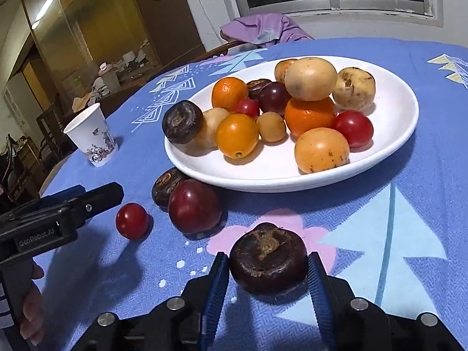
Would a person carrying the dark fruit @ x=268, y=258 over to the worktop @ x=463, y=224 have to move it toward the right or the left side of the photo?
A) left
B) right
B) right
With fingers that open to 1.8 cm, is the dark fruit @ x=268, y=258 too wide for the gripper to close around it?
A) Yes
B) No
A) Yes
